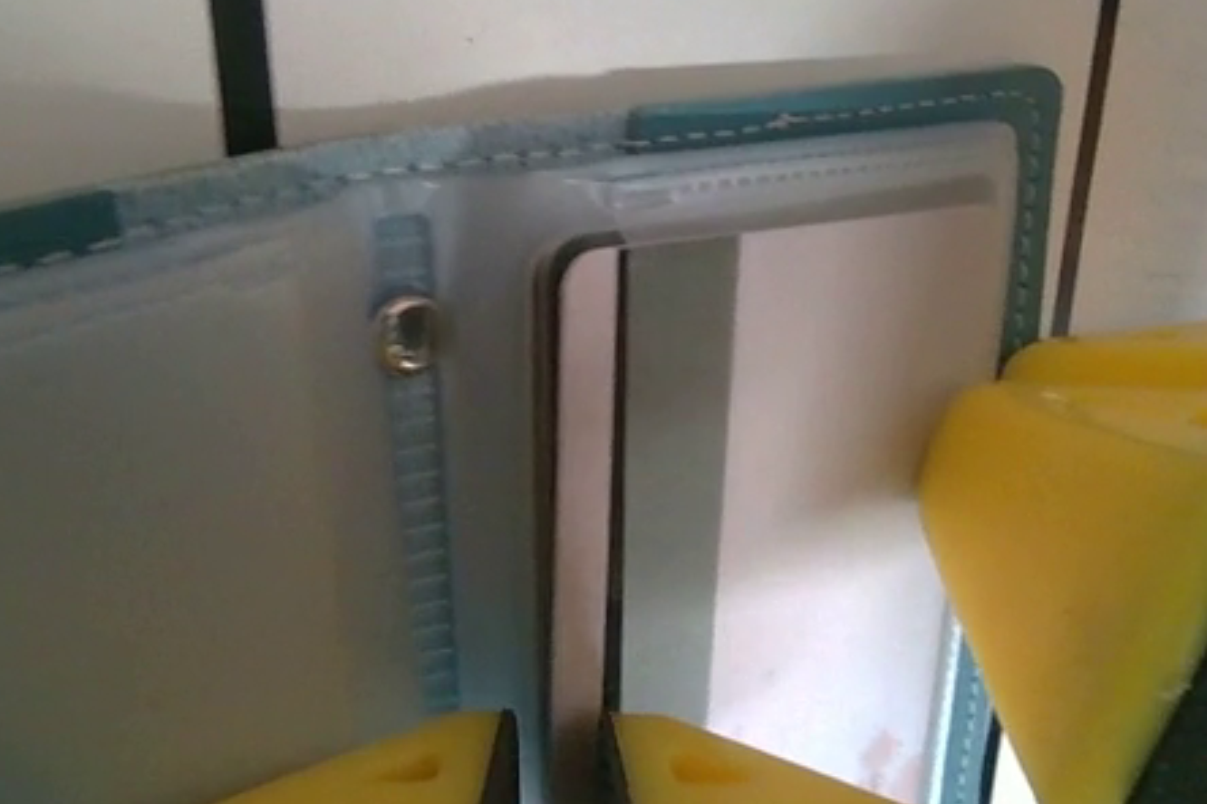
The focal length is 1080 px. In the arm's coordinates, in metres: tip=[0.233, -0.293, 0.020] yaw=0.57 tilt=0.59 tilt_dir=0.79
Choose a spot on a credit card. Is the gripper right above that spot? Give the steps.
Credit card: pixel (795, 473)
Spot straight below the gripper: (560, 761)
Offset right in the picture ~ 0.027 m
Offset up in the picture ~ 0.020 m
Picture right, in the arm's axes = (cos(yaw), sin(yaw)) = (cos(0.57), sin(0.57)) = (0.842, 0.540)
Picture up, in the arm's axes = (-sin(yaw), cos(yaw)) = (-0.540, 0.842)
Move = offset right * picture right + offset up * picture up = 0.027 * (0.842, 0.540) + 0.020 * (-0.540, 0.842) = (0.012, 0.031) m
New position = tip + move = (0.233, -0.293) + (0.012, 0.031) = (0.245, -0.262) m
Distance to move = sqrt(0.012**2 + 0.031**2) = 0.033 m
Lined up (within 0.02 m)? 0.033 >= 0.02, so no
